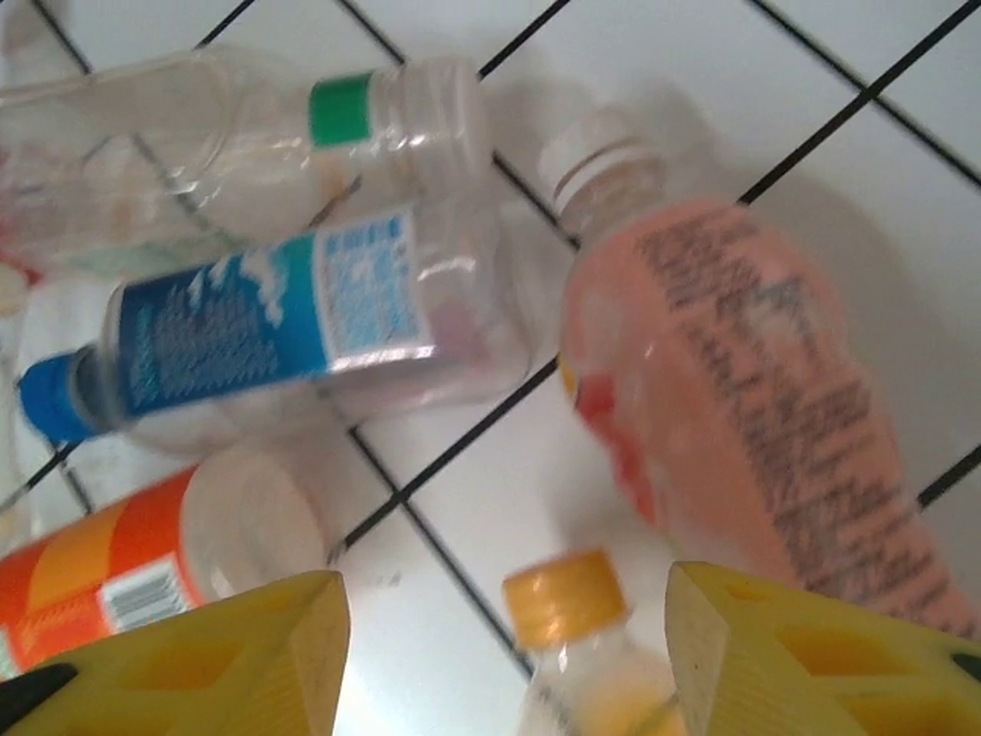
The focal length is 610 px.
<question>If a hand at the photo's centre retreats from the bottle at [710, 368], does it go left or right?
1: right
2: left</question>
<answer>2</answer>
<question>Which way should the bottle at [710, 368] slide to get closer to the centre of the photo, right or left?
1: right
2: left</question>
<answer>2</answer>
